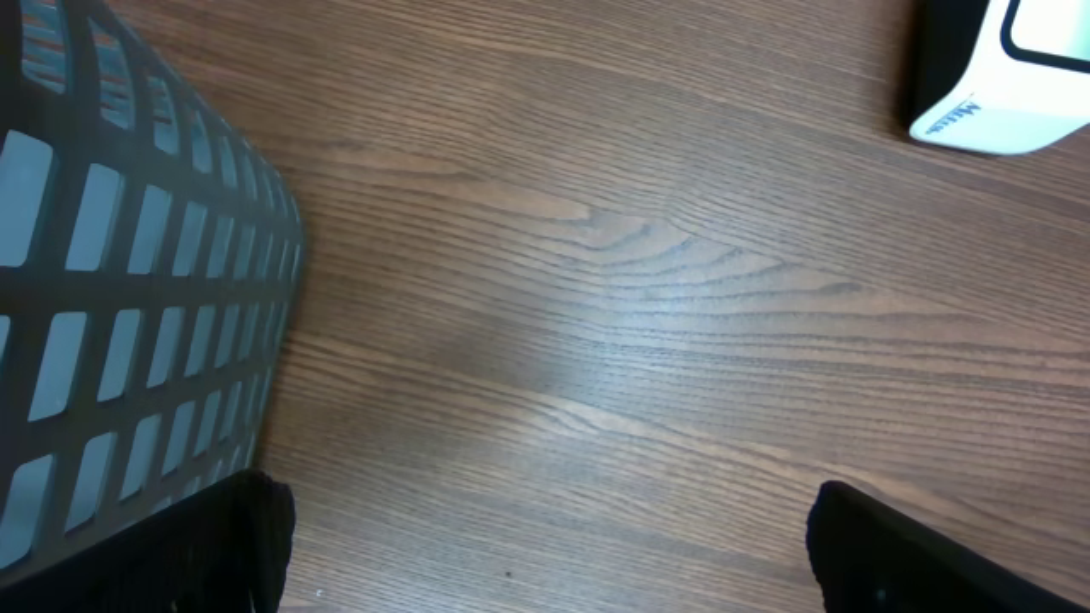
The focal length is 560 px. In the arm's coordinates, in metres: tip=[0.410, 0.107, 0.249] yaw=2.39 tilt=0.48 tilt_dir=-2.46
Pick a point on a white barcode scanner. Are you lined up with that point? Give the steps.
White barcode scanner: at (1000, 101)
Spot straight below the gripper: (514, 369)
Error right in the image: about 0.271 m
Error up in the image: about 0.159 m
Image right, in the arm's axes = (cos(yaw), sin(yaw)) = (cos(2.39), sin(2.39)) = (-0.731, 0.683)
Image up, in the arm's axes = (-sin(yaw), cos(yaw)) = (-0.683, -0.731)
Move = error right * image right + error up * image up = 0.271 * (-0.731, 0.683) + 0.159 * (-0.683, -0.731) = (-0.307, 0.069) m
Target = tip + move = (0.410, 0.107) + (-0.307, 0.069) = (0.103, 0.176) m
Distance to move = sqrt((-0.307)^2 + 0.069^2) = 0.315 m
Lined up (within 0.02 m)? 0.315 >= 0.02, so no
